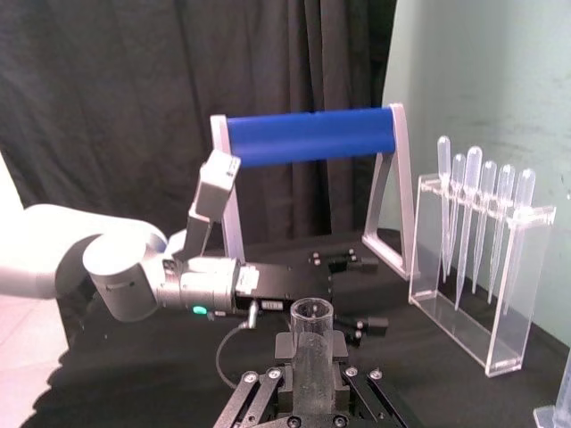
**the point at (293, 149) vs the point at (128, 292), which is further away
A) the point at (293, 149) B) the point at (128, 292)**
A) the point at (293, 149)

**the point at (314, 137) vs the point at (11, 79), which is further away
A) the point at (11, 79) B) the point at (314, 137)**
A) the point at (11, 79)

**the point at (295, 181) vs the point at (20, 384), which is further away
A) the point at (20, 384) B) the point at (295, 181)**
A) the point at (20, 384)

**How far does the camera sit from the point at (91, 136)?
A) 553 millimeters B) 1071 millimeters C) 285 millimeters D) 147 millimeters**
B) 1071 millimeters

